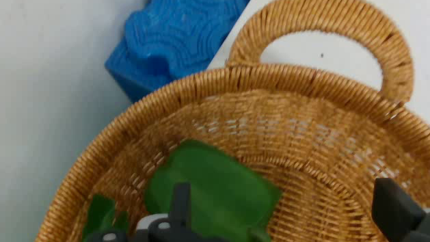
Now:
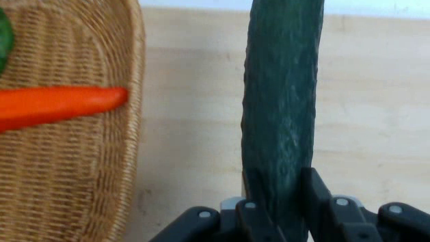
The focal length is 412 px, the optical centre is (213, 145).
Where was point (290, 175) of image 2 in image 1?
out of view
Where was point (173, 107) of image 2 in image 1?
out of view
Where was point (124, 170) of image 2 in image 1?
out of view
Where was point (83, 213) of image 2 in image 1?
out of view
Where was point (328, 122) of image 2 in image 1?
out of view
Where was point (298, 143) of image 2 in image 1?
out of view
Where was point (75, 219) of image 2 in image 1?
out of view
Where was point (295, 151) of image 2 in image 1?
out of view
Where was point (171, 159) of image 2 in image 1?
out of view
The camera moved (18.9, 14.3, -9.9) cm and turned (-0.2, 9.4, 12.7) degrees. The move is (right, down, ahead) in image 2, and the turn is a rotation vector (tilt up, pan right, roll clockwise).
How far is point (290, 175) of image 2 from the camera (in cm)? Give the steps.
In image 1: out of view, so can't triangulate
Depth by eye ≈ 18.0 cm
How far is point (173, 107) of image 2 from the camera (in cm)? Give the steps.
In image 1: out of view, so can't triangulate
Depth by eye ≈ 39.0 cm
